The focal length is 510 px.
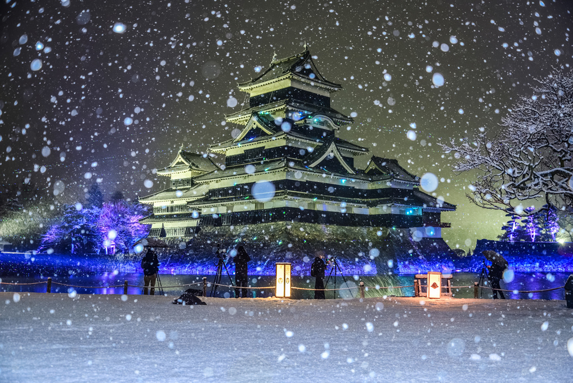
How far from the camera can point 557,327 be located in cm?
1050

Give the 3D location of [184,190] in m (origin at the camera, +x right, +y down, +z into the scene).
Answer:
(-10.83, -0.09, 54.56)

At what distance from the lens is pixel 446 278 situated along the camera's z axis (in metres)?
18.3

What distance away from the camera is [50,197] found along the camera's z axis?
68.1 metres

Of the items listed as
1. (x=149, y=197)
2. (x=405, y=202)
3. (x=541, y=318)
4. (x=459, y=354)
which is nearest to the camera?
(x=459, y=354)

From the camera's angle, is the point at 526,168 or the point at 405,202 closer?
the point at 526,168

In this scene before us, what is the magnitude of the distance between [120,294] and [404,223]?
32118 mm

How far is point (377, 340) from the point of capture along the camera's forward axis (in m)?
8.78

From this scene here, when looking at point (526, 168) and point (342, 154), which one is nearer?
point (526, 168)

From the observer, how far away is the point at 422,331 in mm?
9797

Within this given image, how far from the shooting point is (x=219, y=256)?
21.0 metres

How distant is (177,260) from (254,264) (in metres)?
10.6

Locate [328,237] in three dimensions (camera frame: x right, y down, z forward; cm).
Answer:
(333, 359, 4028)

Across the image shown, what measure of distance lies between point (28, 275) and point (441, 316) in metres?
31.1

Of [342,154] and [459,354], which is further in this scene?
[342,154]

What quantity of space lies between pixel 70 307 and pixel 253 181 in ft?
95.4

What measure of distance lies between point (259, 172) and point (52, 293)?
23548 millimetres

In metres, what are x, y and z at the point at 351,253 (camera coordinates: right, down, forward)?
(5.10, 4.88, 40.38)

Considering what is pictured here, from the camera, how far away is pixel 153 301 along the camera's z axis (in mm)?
15758

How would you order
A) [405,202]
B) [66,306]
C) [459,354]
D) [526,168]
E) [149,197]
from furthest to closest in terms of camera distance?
[149,197]
[405,202]
[526,168]
[66,306]
[459,354]

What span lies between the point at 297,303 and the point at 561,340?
8320 mm

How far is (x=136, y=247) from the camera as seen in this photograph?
55.7 meters

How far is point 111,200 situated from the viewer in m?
72.7
